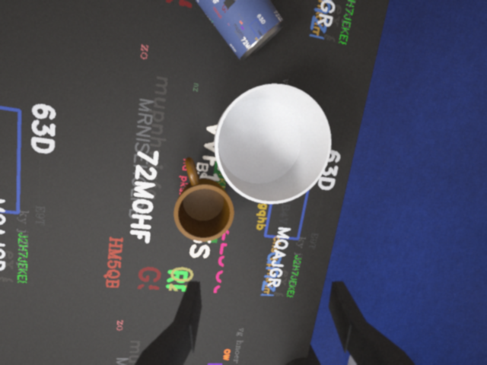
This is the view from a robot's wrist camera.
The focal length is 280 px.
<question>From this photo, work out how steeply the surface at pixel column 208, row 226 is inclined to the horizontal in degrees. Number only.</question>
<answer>87</answer>
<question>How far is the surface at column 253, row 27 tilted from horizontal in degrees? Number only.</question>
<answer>16</answer>
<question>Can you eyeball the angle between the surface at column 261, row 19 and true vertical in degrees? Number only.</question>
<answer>85</answer>
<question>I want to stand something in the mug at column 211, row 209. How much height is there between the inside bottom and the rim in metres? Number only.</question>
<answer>0.06</answer>
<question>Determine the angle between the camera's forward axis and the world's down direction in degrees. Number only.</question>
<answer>15</answer>
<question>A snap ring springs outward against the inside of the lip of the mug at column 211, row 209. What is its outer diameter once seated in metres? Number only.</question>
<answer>0.06</answer>
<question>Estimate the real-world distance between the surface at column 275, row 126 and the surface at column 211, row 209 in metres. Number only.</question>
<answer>0.15</answer>
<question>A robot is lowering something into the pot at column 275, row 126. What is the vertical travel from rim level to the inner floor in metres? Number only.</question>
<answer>0.08</answer>
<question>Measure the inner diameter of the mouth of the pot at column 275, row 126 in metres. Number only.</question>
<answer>0.13</answer>
